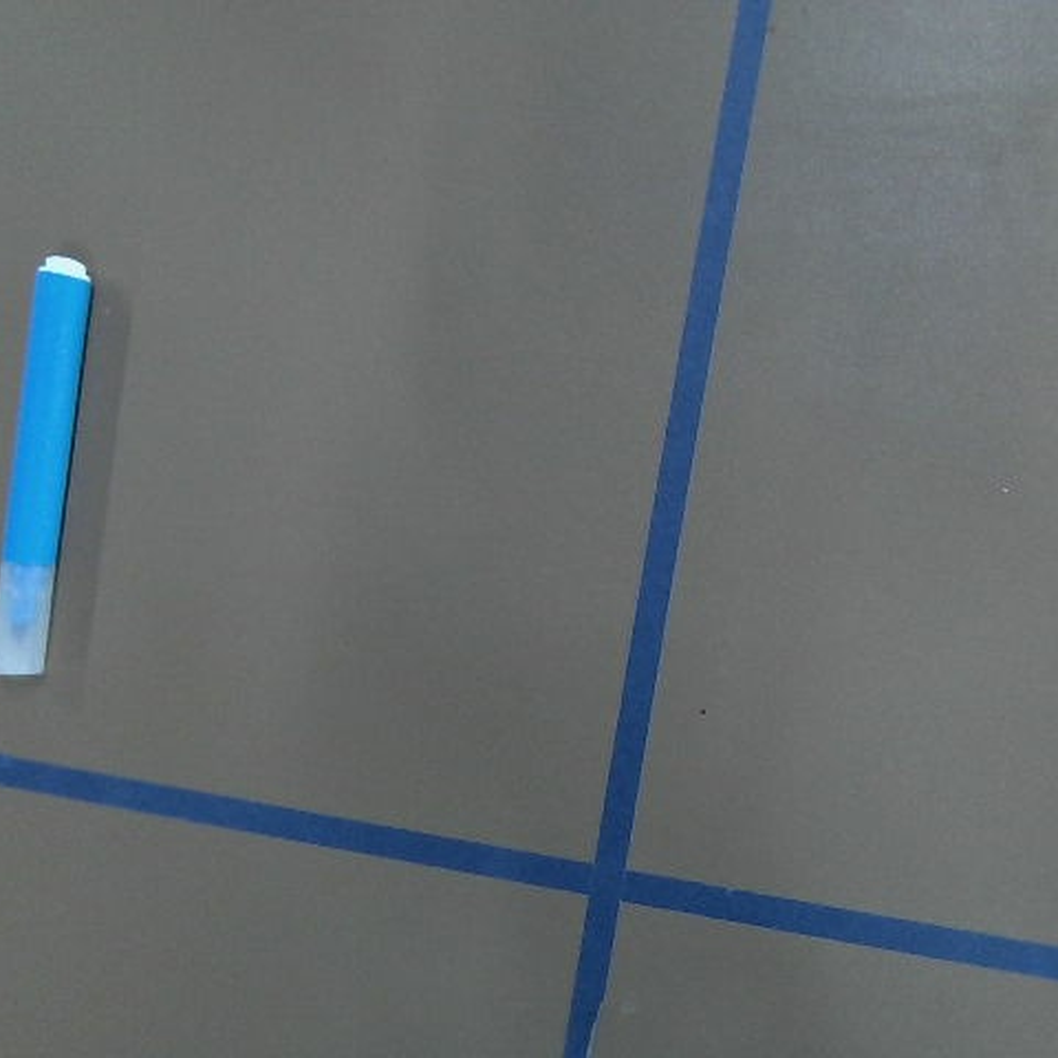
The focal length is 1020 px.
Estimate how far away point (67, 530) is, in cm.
33.0
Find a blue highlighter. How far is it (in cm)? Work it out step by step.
Position in the image: (40, 461)
Endpoints: (15, 676), (67, 258)
Apparent size = √((67 - 15)² + (676 - 258)²) = 421 px
True size ≈ 13.4 cm
Depth = focal length · true size / apparent size = 1020 · 13.4 / 421 = 32.5 cm
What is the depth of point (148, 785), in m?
0.327
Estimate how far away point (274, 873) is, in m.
0.323
